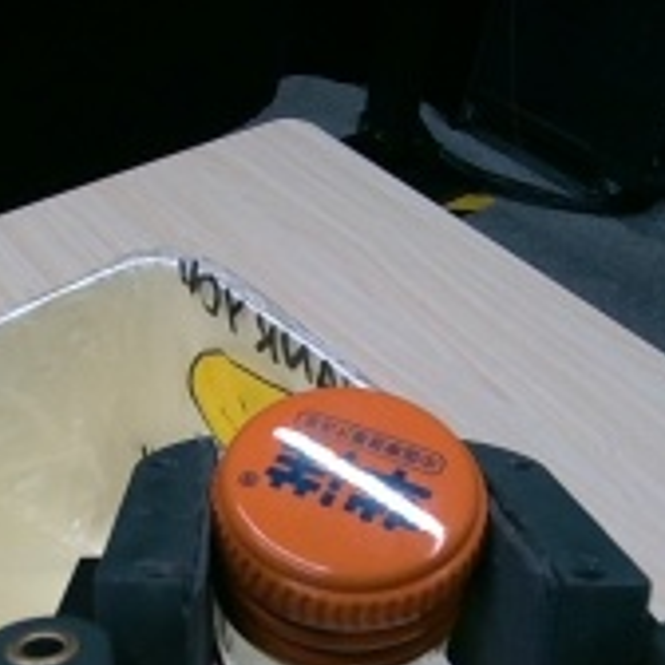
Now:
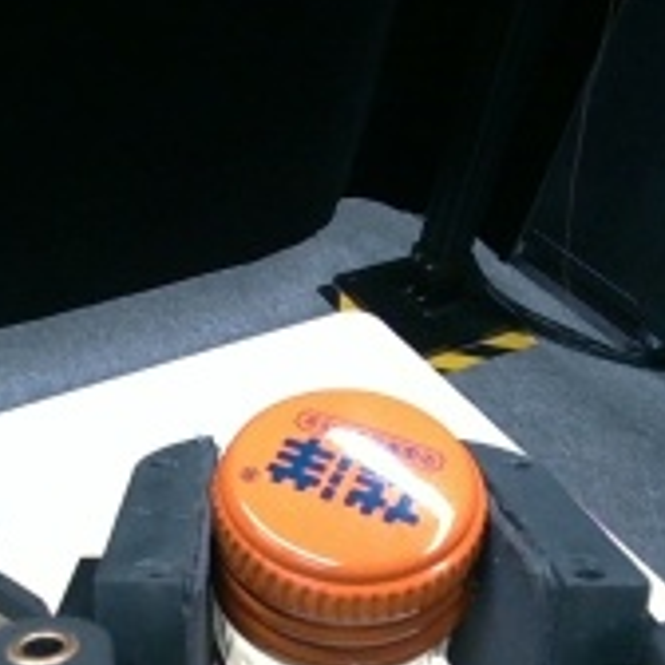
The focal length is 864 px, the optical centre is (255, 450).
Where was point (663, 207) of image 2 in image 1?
[607, 44]
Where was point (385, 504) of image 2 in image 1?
moved
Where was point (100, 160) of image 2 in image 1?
[26, 48]
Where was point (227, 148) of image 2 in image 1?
[156, 26]
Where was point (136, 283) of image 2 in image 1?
[82, 179]
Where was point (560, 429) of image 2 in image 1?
hidden
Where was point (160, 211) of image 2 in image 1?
[96, 100]
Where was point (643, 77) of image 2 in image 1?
out of view
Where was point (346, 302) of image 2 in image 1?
hidden
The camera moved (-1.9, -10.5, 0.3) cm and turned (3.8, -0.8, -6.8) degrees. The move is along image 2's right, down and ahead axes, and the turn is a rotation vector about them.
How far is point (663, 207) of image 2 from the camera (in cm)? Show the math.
Match in image 1: (607, 44)
Lens distortion: small
Without the rotation = (607, 44) rotated by (-3.8, 0.8, 6.8) degrees = (653, 153)
Shift in y = 153 - 207 = -54 px
Pixels from centre = 153 - 450 = -297 px
Depth = (focal length * move down - pixels from centre * move ahead) / shift = (864 * (-10.5) - (-297) * 0.3) / (-54) = (-9072 - (-89.1)) / (-54) = -8982.9 / (-54) = 166.3 cm
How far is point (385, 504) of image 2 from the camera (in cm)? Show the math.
Match in image 1: it moved, so can't triangulate
Depth by eye: about 8.6 cm
